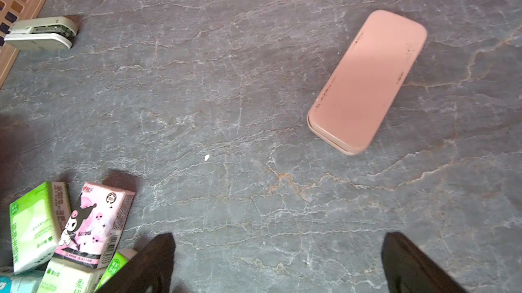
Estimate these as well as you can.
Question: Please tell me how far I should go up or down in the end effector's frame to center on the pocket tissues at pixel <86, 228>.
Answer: 12.8 cm down

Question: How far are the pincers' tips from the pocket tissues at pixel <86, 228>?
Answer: 26.2 cm

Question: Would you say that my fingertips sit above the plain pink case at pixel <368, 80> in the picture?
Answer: no

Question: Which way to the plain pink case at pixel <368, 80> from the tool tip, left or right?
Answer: right

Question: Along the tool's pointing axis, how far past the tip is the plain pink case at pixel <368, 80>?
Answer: 18.6 cm

